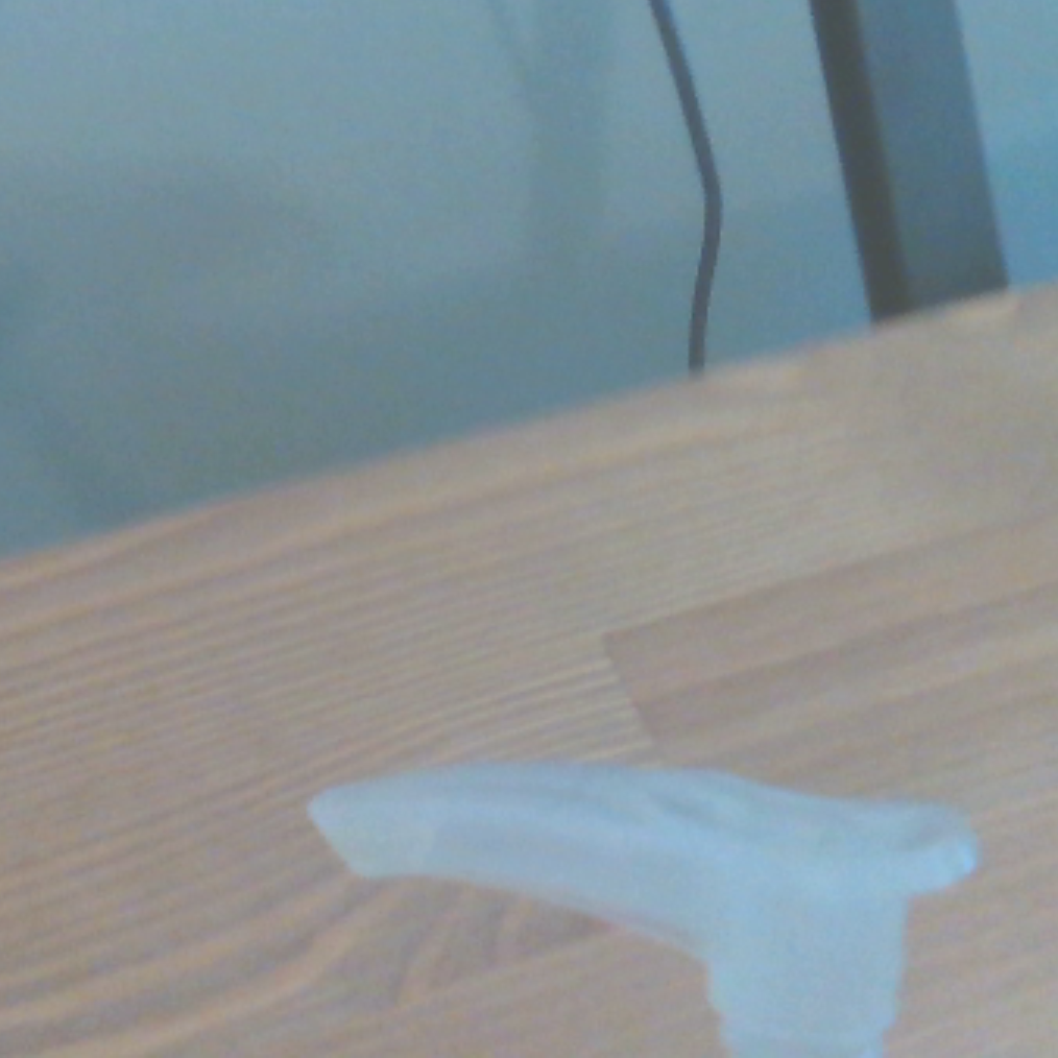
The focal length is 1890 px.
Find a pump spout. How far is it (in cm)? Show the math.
Location: (640, 840)
Endpoints: (338, 855), (902, 941)
Apparent size = √((902 - 338)² + (941 - 855)²) = 571 px
Actual size ≈ 8.2 cm
Depth = focal length × actual size / apparent size = 1890 × 8.2 / 571 = 27.1 cm
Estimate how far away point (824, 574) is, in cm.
31.3
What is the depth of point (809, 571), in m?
0.313
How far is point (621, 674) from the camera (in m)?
0.298
